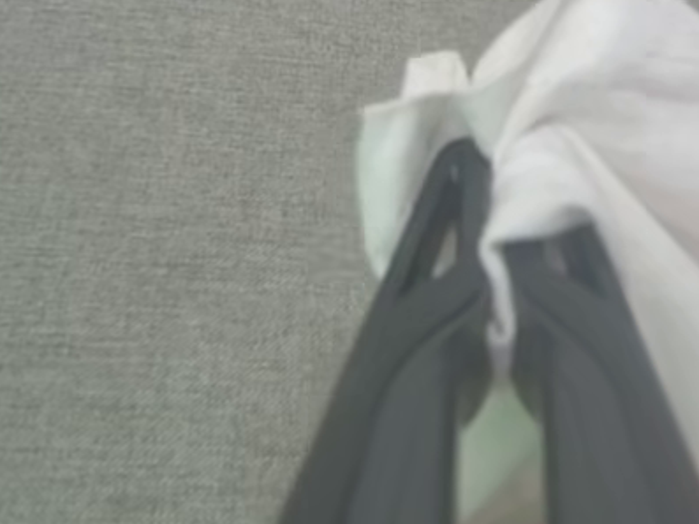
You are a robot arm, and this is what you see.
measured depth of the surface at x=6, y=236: 19.1 centimetres
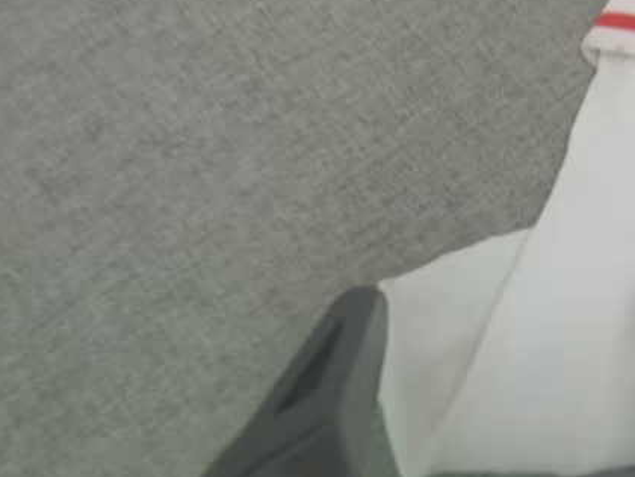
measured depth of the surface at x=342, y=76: 15.3 centimetres
